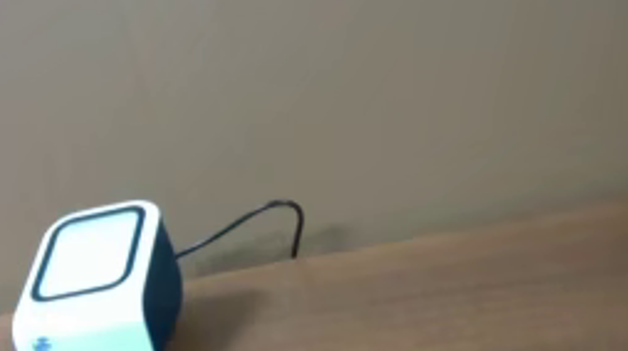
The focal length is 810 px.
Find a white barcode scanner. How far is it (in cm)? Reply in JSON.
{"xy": [102, 292], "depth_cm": 50.9}
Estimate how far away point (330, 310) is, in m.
0.558
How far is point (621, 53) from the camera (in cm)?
59.1
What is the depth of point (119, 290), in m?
0.508
